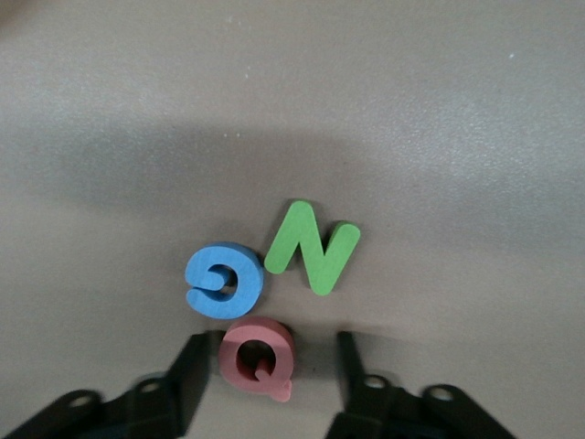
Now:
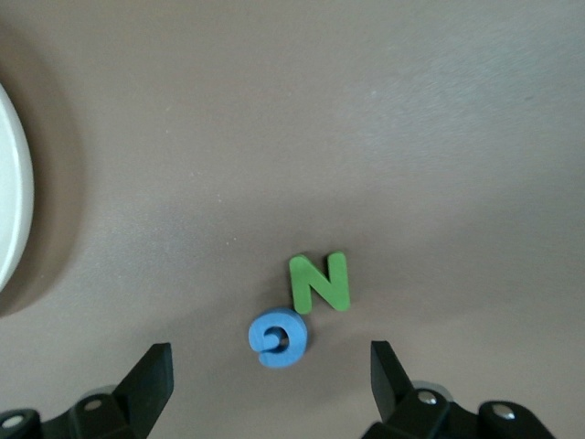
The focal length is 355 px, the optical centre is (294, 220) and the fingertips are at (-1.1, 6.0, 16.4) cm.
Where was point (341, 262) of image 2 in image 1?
[351, 239]
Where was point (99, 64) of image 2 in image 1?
out of view
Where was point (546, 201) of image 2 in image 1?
out of view
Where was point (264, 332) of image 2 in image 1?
[211, 266]
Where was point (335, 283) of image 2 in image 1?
[329, 258]
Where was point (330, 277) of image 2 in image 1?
[328, 248]
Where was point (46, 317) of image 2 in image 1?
out of view
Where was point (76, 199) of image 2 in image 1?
out of view
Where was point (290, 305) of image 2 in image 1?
[259, 253]
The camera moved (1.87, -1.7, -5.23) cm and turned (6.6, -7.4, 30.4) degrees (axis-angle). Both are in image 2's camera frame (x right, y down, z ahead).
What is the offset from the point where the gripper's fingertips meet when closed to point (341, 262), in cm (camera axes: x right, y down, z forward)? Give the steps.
Same point in image 1: (351, 239)
Lens distortion: small
Without the rotation = (351, 239) rotated by (-6.6, 7.4, -30.4) degrees = (411, 235)
Shift in x = 411 − 341 = 70 px
Pixels from centre = 411 − 294 = 117 px
Depth = (focal length × move right − pixels from centre × move ahead) / shift = (355 × 1.87 − 117 × (-5.23)) / 70 = (663.85 − (-611.91)) / 70 = 1275.76 / 70 = 18.2 cm
Right of the camera = (x − centre x) × depth / focal length = (341 − 294) × 18.2 / 355 = 2.4 cm
Down from the camera = (y − centre y) × depth / focal length = (262 − 220) × 18.2 / 355 = 2.2 cm
From the fingertips = (right, down, depth) − fingertips = (2.4, 2.2, 18.2) − (-1.1, 6.0, 16.4) = (3.5, -3.8, 1.8) cm
Would the fingertips close on that exact spot? no
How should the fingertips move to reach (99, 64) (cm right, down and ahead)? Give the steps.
Same point in image 1: out of view, so can't triangulate
Estimated depth ≈ 19.4 cm
Right of the camera ≈ -10.8 cm
Down from the camera ≈ -8.7 cm
From the fingertips = (right, down, depth) − fingertips = (-10.8, -8.7, 19.4) − (-1.1, 6.0, 16.4) = (-9.7, -14.7, 3.0) cm
Would the fingertips close on that exact spot? no
